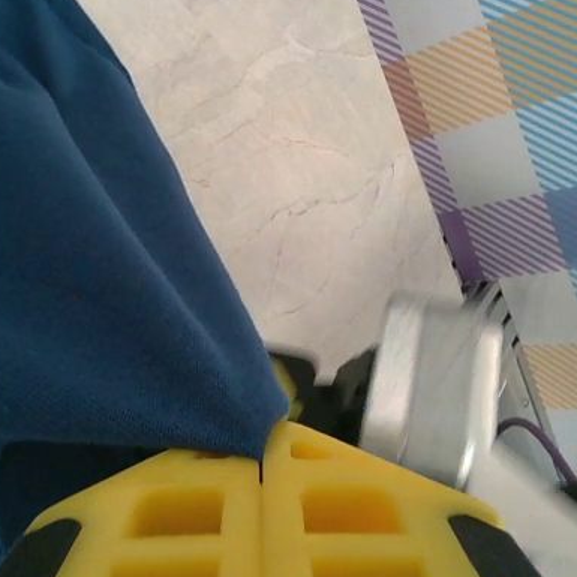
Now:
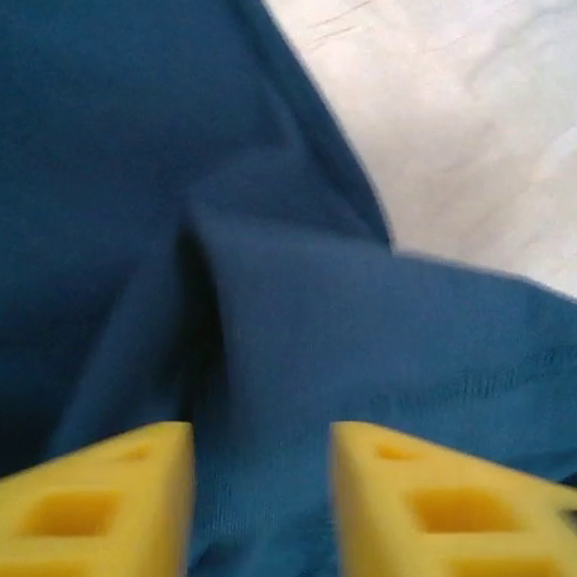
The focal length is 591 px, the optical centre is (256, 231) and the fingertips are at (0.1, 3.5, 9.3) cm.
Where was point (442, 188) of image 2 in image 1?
[169, 74]
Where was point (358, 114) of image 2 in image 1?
[96, 10]
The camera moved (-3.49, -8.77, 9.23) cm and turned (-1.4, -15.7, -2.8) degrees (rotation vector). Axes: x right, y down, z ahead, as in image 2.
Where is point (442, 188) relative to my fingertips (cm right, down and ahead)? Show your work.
Match in image 1: (169, 74)
Lens distortion: small
Without the rotation = (169, 74) rotated by (1.4, 15.7, 2.8) degrees = (340, 58)
Shift in y = 58 - 188 = -130 px
Pixels from centre = 58 - 231 = -173 px
Depth = (focal length · move down - pixels from centre · move ahead) / shift = (591 · (-8.77) - (-173) · 9.23) / (-130) = (-5183.07 - (-1596.79)) / (-130) = -3586.28 / (-130) = 27.6 cm
Right of the camera = (x - centre x) · depth / focal length = (442 - 256) · 27.6 / 591 = 8.7 cm
Down from the camera = (y - centre y) · depth / focal length = (188 - 231) · 27.6 / 591 = -2.0 cm
Offset = (right, down, depth) - fingertips = (8.7, -2.0, 27.6) - (0.1, 3.5, 9.3) = (8.6, -5.5, 18.3) cm
Would the fingertips close on that exact spot? no
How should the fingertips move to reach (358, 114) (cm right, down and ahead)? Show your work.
Match in image 1: (96, 10)
Lens distortion: small
Without the rotation = (96, 10) rotated by (1.4, 15.7, 2.8) degrees = (272, -3)
Shift in y = -3 - 114 = -117 px
Pixels from centre = -3 - 231 = -234 px
Depth = (focal length · move down - pixels from centre · move ahead) / shift = (591 · (-8.77) - (-234) · 9.23) / (-117) = (-5183.07 - (-2159.82)) / (-117) = -3023.25 / (-117) = 25.8 cm
Right of the camera = (x - centre x) · depth / focal length = (358 - 256) · 25.8 / 591 = 4.5 cm
Down from the camera = (y - centre y) · depth / focal length = (114 - 231) · 25.8 / 591 = -5.1 cm
Offset = (right, down, depth) - fingertips = (4.5, -5.1, 25.8) - (0.1, 3.5, 9.3) = (4.4, -8.6, 16.5) cm
Would the fingertips close on that exact spot? no
